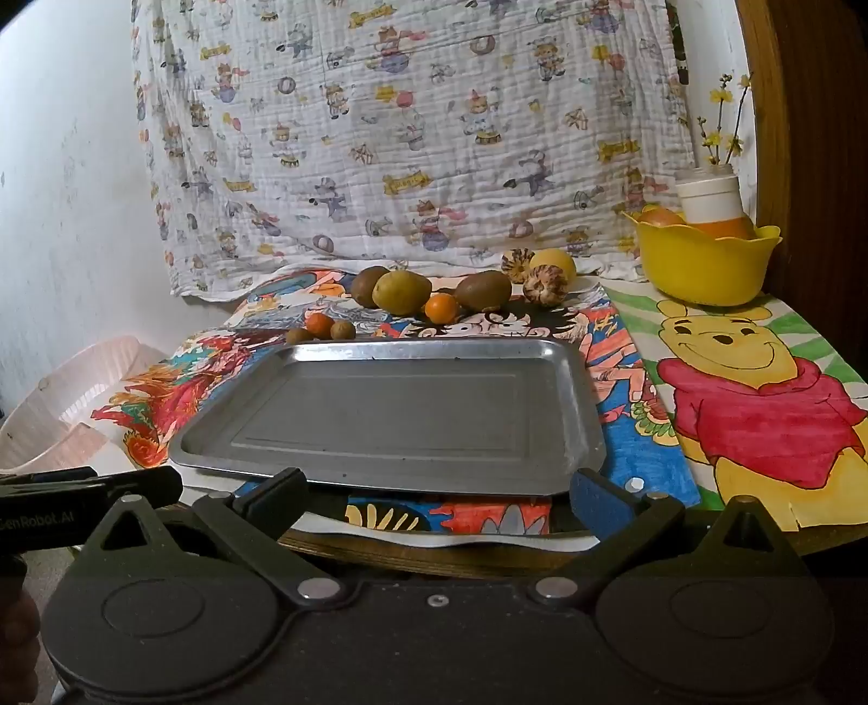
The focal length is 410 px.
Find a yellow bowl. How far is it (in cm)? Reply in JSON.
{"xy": [694, 268], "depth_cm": 37.8}
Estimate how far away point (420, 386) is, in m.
0.334
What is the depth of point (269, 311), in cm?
54.3
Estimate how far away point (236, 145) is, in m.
0.568
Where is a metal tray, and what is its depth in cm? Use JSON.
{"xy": [465, 415], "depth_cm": 29.1}
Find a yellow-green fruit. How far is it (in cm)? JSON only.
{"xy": [402, 292], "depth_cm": 46.1}
